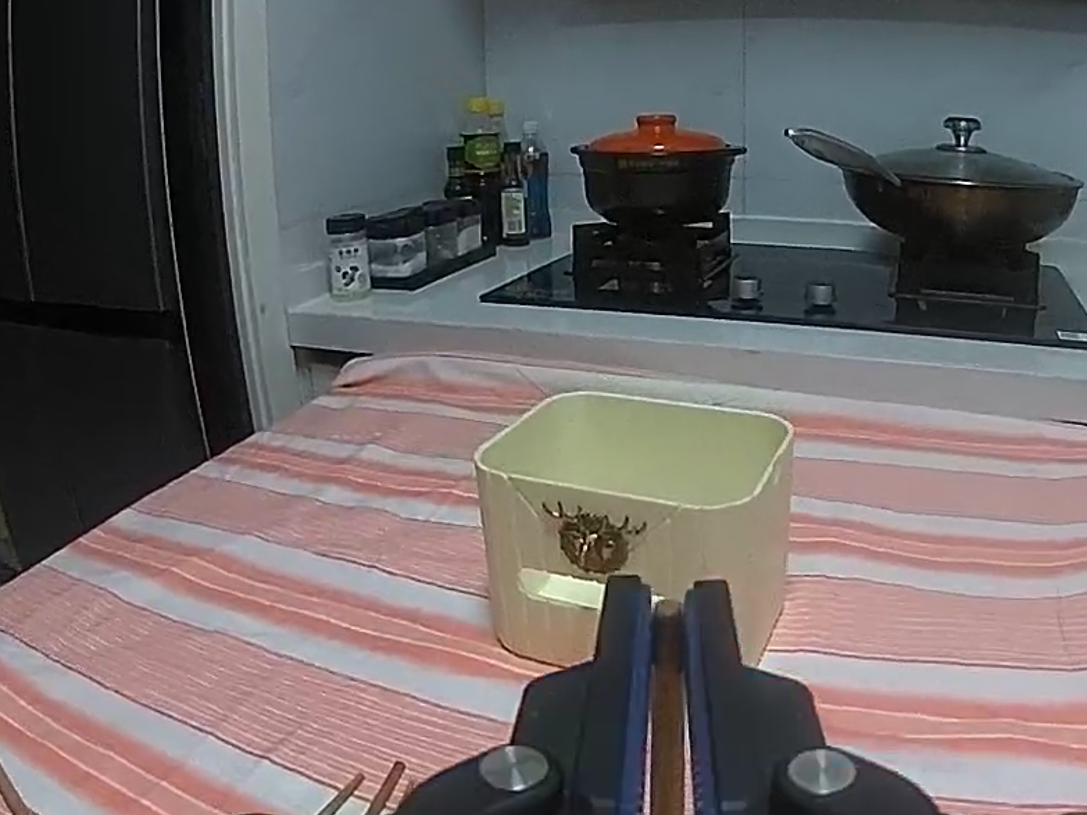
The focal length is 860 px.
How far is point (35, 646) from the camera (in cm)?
45.4
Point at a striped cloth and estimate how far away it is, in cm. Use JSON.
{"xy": [996, 625], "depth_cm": 50.1}
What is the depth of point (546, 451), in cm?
53.9
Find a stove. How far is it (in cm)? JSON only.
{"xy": [941, 299], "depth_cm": 103.3}
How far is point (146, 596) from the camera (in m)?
0.53
